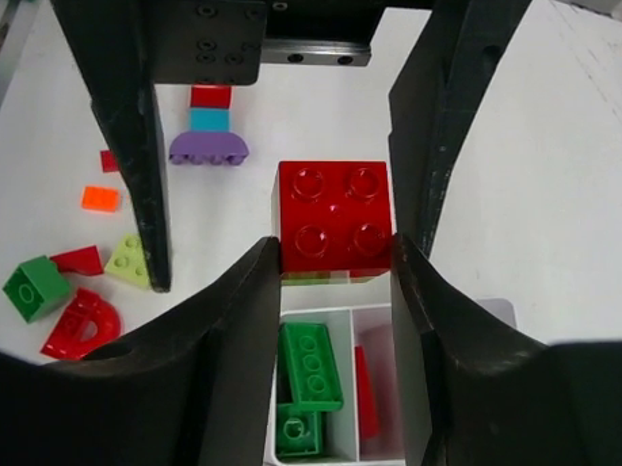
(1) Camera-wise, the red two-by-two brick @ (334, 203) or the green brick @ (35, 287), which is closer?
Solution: Should be the red two-by-two brick.
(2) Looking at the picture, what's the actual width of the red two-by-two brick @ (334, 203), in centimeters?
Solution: It's about 3.2 cm across.
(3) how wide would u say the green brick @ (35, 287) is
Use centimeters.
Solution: Looks like 3.7 cm.
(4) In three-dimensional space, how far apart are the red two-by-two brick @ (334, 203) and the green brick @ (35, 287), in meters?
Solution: roughly 0.291 m
